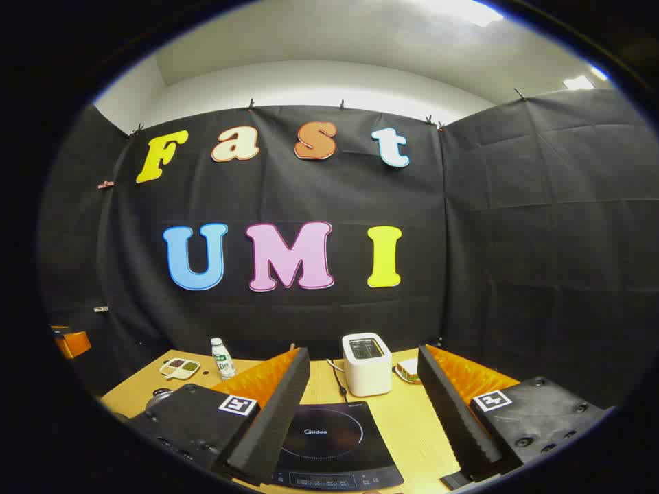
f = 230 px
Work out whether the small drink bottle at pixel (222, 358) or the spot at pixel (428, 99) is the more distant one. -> spot at pixel (428, 99)
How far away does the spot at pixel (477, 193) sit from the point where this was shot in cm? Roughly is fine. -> 92
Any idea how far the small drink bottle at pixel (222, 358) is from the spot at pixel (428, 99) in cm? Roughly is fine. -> 207
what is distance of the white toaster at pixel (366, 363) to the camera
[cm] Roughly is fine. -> 51
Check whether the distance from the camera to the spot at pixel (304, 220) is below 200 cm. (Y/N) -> Y
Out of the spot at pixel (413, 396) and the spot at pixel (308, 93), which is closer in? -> spot at pixel (413, 396)
